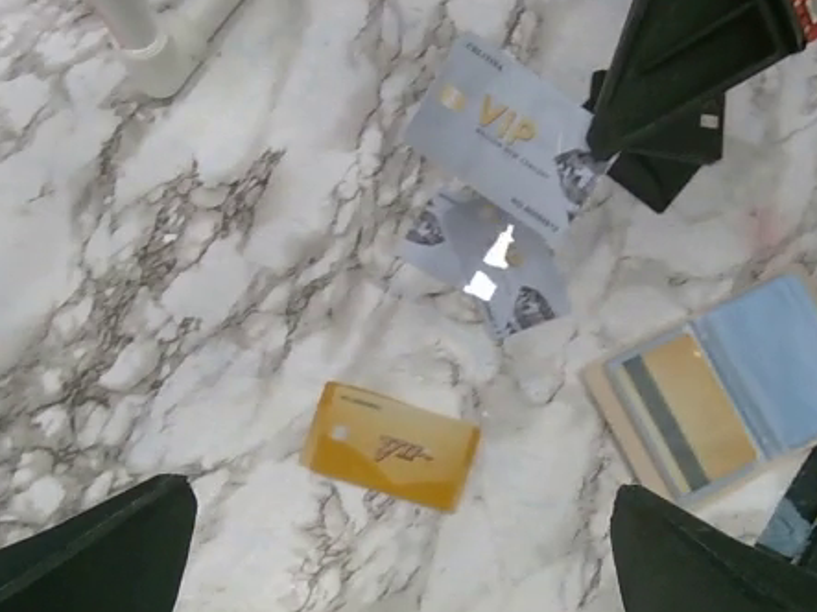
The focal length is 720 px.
Q: is the gold-orange card near x=386, y=445 left of the jaws
Reply YES or NO.
A: YES
Q: am i left of the pale VIP card near x=491, y=122
Reply YES or NO.
A: YES
Q: Moving forward 0.3m along where it's aimed, does the hand stay short of the gold-orange card near x=386, y=445? Reply YES or NO.
A: NO
